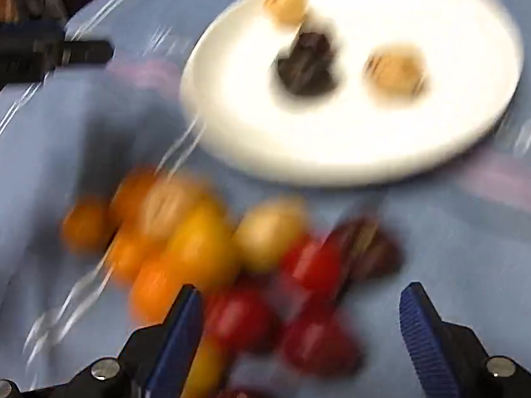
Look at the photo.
As seen in the photo, which lies farther from the camera: the small orange seen at <88, 228> or the red tomato seen at <311, 265>? Answer in a sentence.

The small orange is further.

Tell me how far into the scene the plate seen at <349, 136> sits, measured from the camera. Tell me briefly.

About 257 millimeters from the camera.

With the gripper opened to 50 millimeters, will the red tomato seen at <311, 265> fit between the fingers? Write 1 for yes and 0 for no.

1

